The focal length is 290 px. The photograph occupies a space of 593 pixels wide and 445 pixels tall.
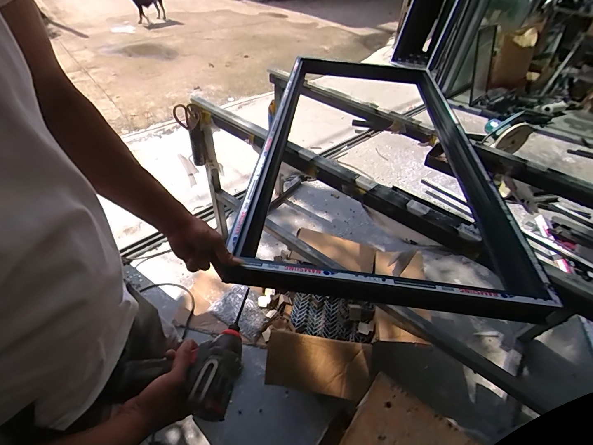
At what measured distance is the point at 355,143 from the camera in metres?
2.418

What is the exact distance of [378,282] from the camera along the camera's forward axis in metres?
0.485

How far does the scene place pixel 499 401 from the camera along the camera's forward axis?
1.045 metres

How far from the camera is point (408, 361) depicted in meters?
1.141

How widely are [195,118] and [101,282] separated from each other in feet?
3.049

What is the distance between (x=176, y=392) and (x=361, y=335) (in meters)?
0.769

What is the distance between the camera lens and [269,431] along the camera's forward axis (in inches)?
38.64

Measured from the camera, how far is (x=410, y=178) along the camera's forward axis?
2.036m

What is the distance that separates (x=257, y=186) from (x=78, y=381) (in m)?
0.450

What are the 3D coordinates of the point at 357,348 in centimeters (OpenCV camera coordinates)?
(19.5, 40.3, 93.9)

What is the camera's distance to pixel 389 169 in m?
2.032

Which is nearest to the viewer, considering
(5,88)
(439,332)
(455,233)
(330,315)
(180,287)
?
(5,88)

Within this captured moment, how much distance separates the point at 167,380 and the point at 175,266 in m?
1.133

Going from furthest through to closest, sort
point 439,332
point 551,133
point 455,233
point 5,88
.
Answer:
point 551,133, point 439,332, point 455,233, point 5,88

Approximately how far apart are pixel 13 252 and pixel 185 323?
113.0cm

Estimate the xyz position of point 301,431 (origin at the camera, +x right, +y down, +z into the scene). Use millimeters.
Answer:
(17, 691, 973)

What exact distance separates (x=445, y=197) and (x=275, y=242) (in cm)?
108.2

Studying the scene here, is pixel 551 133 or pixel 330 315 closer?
pixel 330 315

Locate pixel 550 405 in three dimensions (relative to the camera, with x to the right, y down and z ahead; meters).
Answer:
(0.622, 0.447, 0.718)

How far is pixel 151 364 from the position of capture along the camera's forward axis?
16.99 inches

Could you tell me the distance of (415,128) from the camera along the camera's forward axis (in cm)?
99.3

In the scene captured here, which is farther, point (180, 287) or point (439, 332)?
point (180, 287)

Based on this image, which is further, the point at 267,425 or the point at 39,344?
the point at 267,425
